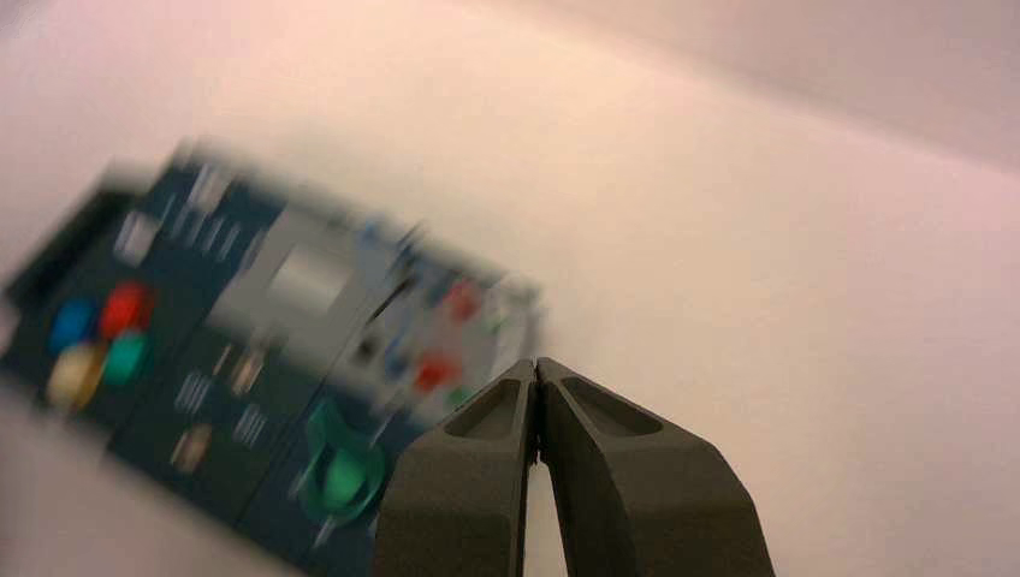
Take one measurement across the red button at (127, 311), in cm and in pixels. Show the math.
Real size ≈ 2.9 cm
Edges: (106, 306), (150, 318)
Apparent size = sqrt((150 - 106)^2 + (318 - 306)^2) = 46 px
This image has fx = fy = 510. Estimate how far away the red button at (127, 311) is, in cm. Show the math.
Depth = focal length * real size / apparent size = 510 * 2.9 / 46 = 32.2 cm
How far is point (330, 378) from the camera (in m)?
0.33
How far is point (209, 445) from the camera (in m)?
0.31
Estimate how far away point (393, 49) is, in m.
0.55
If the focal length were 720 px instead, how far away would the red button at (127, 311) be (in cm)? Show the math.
Depth = focal length * real size / apparent size = 720 * 2.9 / 46 = 45.4 cm
